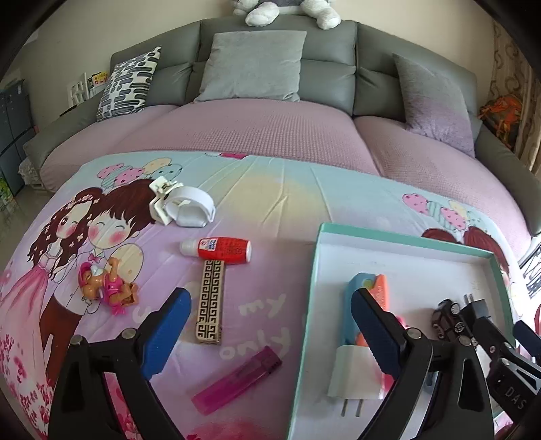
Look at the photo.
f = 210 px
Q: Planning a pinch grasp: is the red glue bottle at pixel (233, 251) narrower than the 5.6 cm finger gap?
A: Yes.
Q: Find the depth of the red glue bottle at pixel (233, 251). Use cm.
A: Close to 20 cm.
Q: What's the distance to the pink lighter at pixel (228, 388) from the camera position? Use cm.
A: The camera is 13 cm from the pink lighter at pixel (228, 388).
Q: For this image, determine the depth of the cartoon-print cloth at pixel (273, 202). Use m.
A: Approximately 0.26 m.
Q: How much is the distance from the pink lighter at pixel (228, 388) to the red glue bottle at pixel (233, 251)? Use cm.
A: Somewhere around 13 cm.
